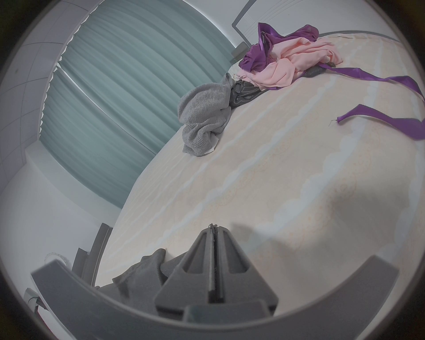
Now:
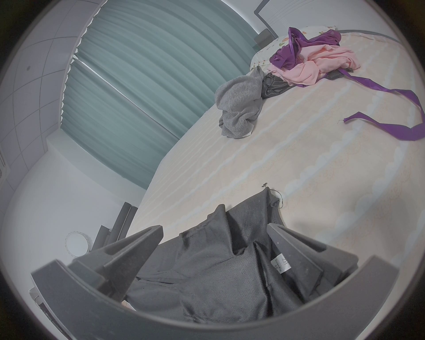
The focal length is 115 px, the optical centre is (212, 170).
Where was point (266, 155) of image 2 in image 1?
[227, 179]
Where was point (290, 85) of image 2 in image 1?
[262, 90]
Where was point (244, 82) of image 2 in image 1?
[208, 89]
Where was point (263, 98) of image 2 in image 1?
[232, 107]
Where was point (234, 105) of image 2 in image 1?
[194, 116]
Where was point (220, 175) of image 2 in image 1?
[176, 205]
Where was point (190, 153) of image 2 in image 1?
[158, 173]
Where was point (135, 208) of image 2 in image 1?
[111, 230]
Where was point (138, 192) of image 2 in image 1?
[115, 212]
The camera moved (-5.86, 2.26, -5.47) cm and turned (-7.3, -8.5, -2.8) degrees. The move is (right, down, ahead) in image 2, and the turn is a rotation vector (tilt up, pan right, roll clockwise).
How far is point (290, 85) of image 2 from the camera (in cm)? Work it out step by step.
Same point in image 1: (262, 90)
Lens distortion: too large to triangulate
Estimated depth ≈ 25.3 cm
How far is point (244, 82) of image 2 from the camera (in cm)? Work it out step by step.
Same point in image 1: (208, 89)
Lens distortion: too large to triangulate
Estimated depth ≈ 30.0 cm
